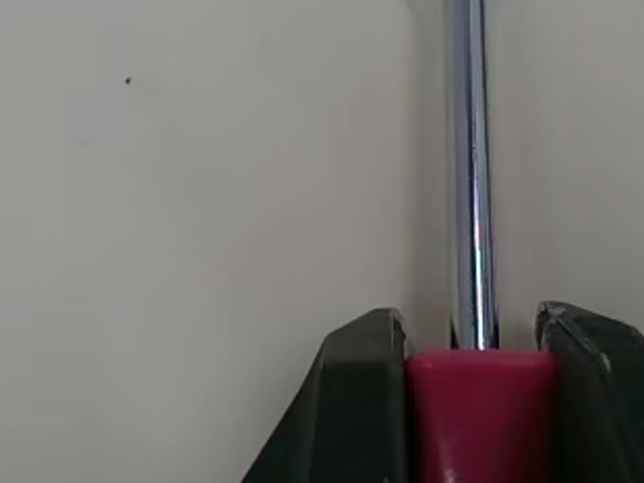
the camera and point (630, 11) more than 30 cm apart? Write 1 for yes and 0 for no.
Answer:
0
closest to cam between point (363, 195) and point (481, 357)?
Answer:
point (481, 357)
What is the true 3D distance from point (386, 297) to point (481, 357) (centimeters)?
Answer:
2.1
If I'm looking through this camera, how far away is point (450, 274) (centimeters)?
Answer:
10.4
Guess how far point (123, 425) is from the lens. Report lengths in centimeters.
Answer:
9.8
Length of the straight line joining point (630, 11) and point (363, 195) (centimeters)?
Answer:
4.8
